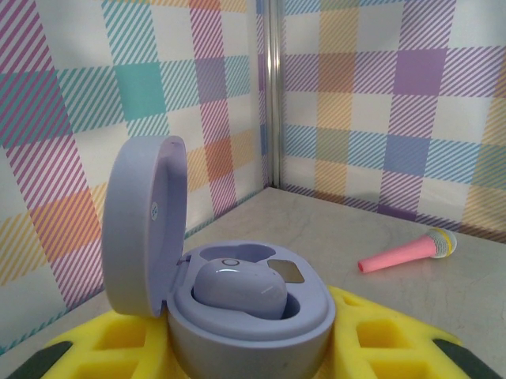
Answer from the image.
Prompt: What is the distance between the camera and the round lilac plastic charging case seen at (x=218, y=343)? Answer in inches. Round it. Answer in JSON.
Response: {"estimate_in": 2}

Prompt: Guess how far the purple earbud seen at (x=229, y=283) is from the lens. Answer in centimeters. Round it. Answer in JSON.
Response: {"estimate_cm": 6}

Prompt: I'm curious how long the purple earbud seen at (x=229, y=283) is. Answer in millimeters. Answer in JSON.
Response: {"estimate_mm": 20}

